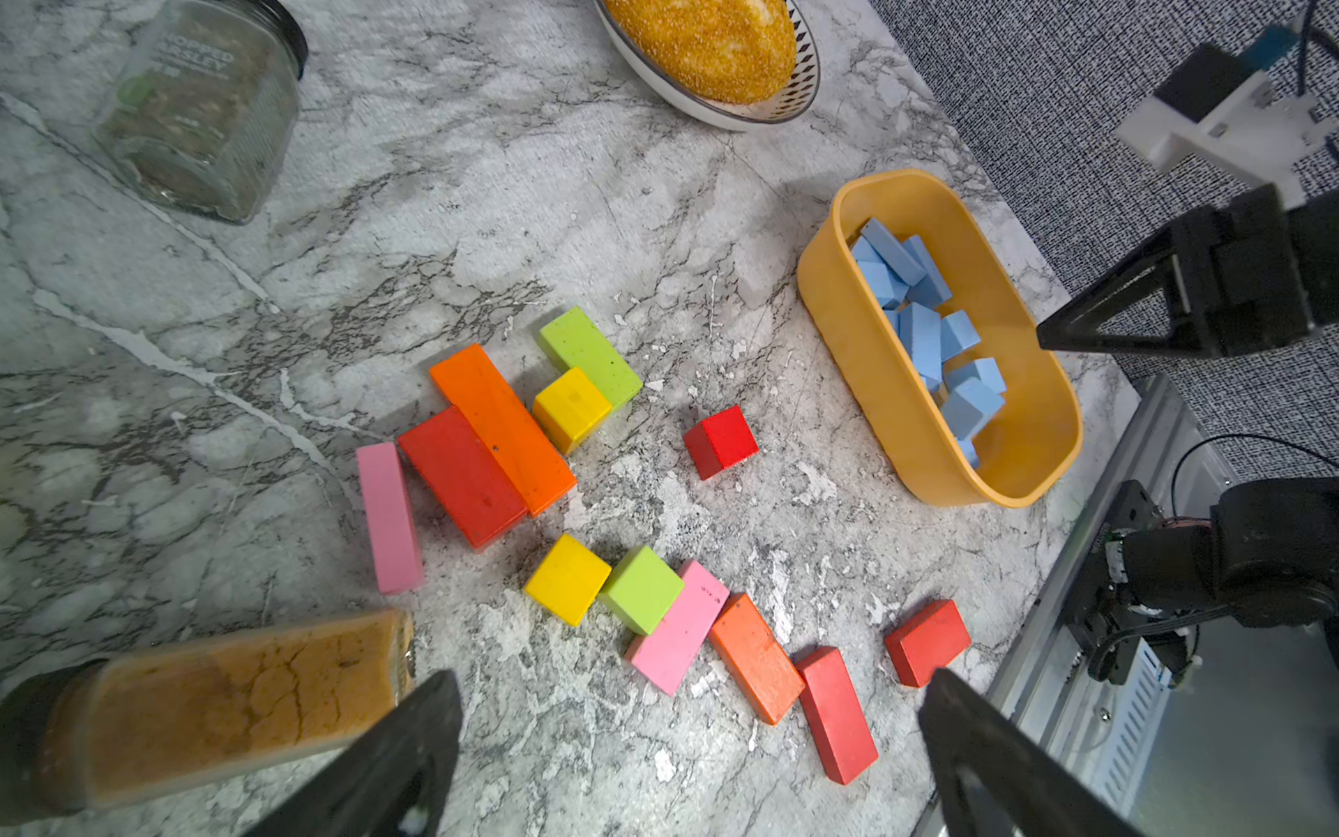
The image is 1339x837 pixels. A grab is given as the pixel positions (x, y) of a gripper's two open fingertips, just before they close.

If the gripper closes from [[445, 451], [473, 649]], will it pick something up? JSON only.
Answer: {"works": false, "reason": "finger_hits_object"}

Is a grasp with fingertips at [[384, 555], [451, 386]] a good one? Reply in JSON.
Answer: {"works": false, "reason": "finger_hits_object"}

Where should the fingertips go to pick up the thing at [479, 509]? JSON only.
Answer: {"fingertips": [[344, 544], [520, 460]]}

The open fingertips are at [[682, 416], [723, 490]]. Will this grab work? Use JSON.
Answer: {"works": true}

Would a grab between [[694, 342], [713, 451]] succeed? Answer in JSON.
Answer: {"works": false, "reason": "finger_hits_object"}

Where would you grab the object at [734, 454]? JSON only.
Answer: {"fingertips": [[696, 408], [730, 487]]}

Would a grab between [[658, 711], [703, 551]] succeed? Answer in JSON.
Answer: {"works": true}

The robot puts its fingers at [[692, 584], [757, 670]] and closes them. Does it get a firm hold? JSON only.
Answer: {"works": false, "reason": "too_narrow"}

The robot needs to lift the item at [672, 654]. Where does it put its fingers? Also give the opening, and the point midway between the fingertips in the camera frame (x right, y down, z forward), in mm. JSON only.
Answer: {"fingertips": [[704, 684], [742, 576]], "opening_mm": 58, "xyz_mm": [23, 106, 263]}

